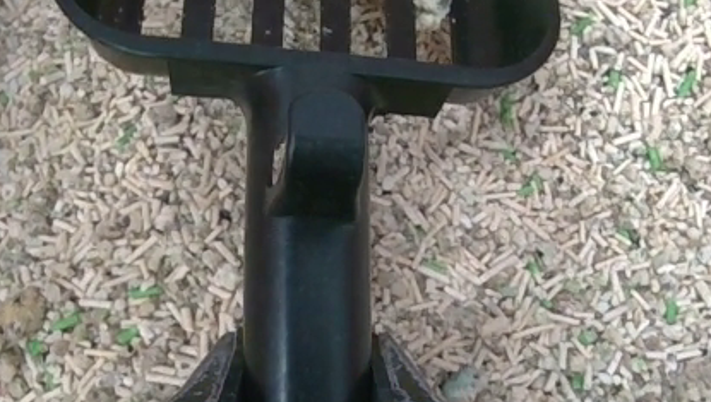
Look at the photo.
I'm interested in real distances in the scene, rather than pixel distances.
- Distance from the spot at 29,327 to the spot at 223,212? No need to be exact. Don't use digits.
- five centimetres
- Distance from the spot at 81,142 to the spot at 495,9? No need to be exact. Don't use digits.
- eleven centimetres
- Distance from the spot at 706,377 to the spot at 398,300? No need to be exact. Don't use digits.
- eight centimetres
- For this image, determine the depth of the spot at 706,377. No need to be exact. Don't use digits.
- eighteen centimetres
- What's the depth to the spot at 485,84? No need to be exact. Don't use digits.
- fourteen centimetres
